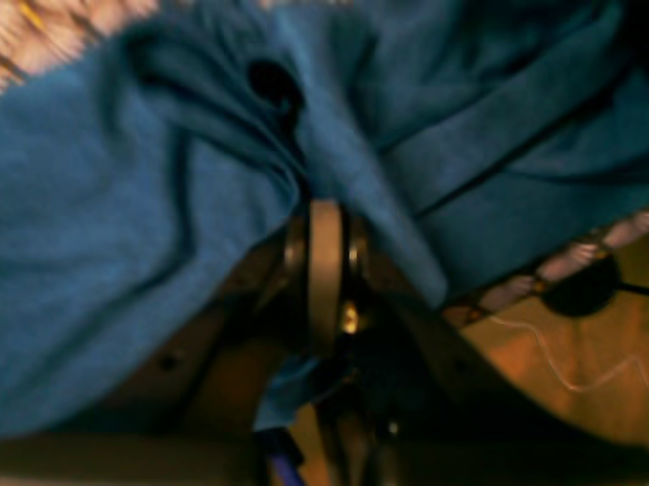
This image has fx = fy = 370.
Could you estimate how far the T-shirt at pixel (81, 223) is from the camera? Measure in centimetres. 15.7 centimetres
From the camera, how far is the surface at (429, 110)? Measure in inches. 6.4 inches
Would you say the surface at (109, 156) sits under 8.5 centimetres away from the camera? no
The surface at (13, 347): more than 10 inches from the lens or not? no
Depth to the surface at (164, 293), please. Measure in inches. 6.3 inches
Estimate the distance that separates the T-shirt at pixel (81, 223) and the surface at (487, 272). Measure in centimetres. 18.6 centimetres
